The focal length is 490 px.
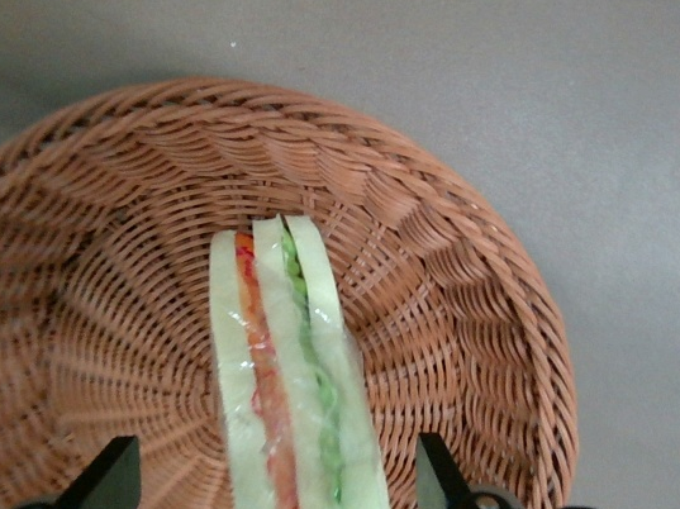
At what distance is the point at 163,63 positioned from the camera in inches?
9.18

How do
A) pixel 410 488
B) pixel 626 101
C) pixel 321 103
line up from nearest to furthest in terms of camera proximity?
pixel 321 103
pixel 626 101
pixel 410 488

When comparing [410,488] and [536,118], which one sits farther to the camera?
[410,488]

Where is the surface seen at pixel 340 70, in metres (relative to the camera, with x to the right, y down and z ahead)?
(0.000, -0.086, 0.227)

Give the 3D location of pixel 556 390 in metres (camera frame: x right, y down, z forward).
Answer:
(0.089, 0.056, 0.200)

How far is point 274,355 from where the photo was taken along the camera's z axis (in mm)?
181

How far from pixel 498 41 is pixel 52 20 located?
0.685 feet

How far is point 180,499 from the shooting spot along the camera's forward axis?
0.265 m

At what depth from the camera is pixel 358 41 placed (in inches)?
8.81

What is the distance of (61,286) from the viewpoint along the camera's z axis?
0.248m

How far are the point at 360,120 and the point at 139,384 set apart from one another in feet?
0.574

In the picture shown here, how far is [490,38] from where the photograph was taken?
219 mm

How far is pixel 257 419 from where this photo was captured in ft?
0.571

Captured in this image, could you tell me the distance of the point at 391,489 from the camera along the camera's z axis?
25.2cm

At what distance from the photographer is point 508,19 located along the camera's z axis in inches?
8.53

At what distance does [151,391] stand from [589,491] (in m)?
0.241

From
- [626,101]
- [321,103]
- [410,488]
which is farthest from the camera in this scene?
[410,488]

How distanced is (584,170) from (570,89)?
0.038 metres

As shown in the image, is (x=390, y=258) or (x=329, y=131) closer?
(x=329, y=131)

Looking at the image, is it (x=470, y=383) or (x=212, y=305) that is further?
(x=470, y=383)

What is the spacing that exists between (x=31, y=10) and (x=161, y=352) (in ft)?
0.575

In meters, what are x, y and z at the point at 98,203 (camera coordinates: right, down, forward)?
(-0.112, -0.024, 0.229)
